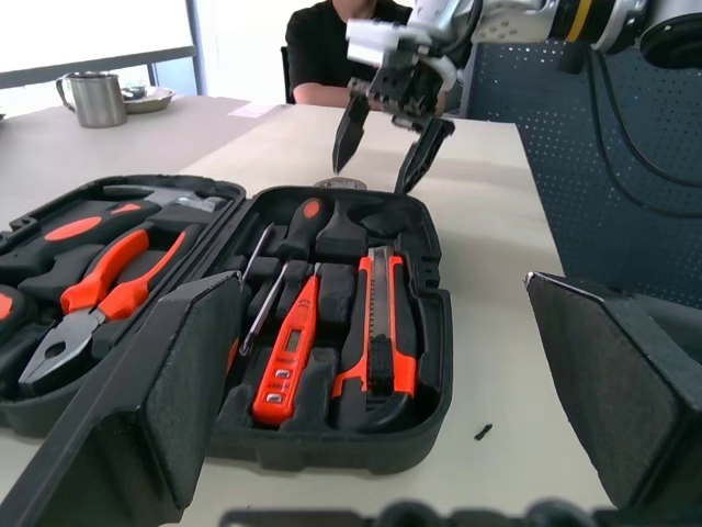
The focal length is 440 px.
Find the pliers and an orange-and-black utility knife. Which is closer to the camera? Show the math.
Pliers: at (89, 306), depth ≈ 22.5 cm
Orange-and-black utility knife: at (376, 379), depth ≈ 19.7 cm
Compare the depths: 19.7 < 22.5
Closer: orange-and-black utility knife
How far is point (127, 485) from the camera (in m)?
0.06
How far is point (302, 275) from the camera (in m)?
0.26
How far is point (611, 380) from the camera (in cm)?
7.0
